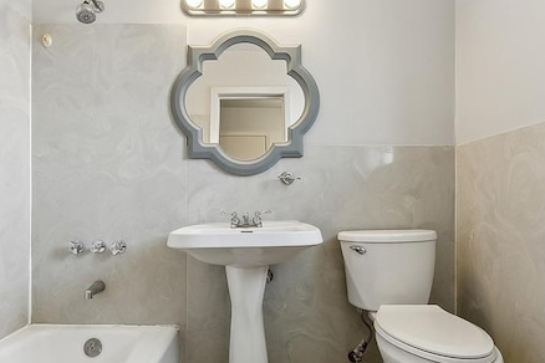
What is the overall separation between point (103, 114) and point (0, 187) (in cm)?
51

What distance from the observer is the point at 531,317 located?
1227mm

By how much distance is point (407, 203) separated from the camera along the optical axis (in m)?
1.68

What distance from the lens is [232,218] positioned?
4.98 ft

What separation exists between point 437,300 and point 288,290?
2.28 feet

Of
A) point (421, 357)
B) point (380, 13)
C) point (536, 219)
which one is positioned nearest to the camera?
point (421, 357)

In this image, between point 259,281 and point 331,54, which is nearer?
point 259,281

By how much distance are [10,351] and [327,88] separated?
170 centimetres

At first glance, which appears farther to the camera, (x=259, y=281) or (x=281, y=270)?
(x=281, y=270)

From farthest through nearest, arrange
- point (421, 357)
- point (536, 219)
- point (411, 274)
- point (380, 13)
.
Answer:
point (380, 13) → point (411, 274) → point (536, 219) → point (421, 357)

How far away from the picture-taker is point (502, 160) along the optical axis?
1402mm

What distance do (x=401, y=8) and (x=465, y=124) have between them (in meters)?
0.62

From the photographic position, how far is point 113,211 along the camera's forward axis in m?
1.54

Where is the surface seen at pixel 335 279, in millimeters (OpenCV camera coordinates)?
(282, 451, 1621)

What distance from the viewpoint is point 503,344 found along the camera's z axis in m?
1.35

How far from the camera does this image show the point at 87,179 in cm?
155

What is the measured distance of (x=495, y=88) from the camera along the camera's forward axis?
4.80ft

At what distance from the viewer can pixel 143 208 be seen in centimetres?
155

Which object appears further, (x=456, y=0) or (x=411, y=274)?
(x=456, y=0)

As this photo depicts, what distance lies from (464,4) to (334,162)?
900 millimetres

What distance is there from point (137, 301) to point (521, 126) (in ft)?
5.48

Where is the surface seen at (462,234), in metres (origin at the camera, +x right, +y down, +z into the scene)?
(0.85, 0.24, 1.66)

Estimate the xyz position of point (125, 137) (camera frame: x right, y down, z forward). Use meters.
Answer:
(-0.68, -0.20, 1.57)
